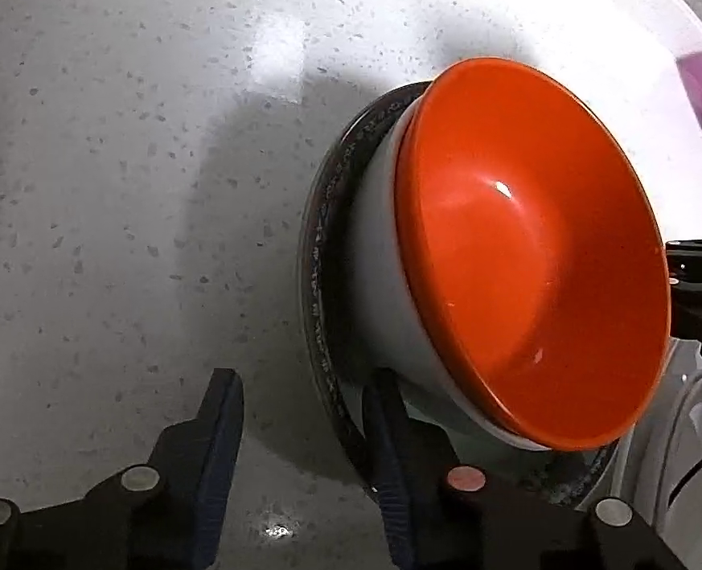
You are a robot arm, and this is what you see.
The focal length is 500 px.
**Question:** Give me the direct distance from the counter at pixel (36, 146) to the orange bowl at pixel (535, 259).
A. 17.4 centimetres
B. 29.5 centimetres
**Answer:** A.

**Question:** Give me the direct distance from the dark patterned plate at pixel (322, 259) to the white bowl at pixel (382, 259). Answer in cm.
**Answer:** 1.8 centimetres

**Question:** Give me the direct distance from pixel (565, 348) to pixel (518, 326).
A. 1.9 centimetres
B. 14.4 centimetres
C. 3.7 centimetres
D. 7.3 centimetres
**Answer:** A.

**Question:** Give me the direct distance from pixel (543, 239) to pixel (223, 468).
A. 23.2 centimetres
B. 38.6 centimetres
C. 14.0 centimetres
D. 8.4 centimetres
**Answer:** C.

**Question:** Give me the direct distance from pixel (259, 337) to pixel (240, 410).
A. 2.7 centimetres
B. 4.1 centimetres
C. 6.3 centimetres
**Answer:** B.

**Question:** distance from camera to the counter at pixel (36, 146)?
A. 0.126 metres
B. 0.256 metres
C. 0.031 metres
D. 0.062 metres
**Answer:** A.

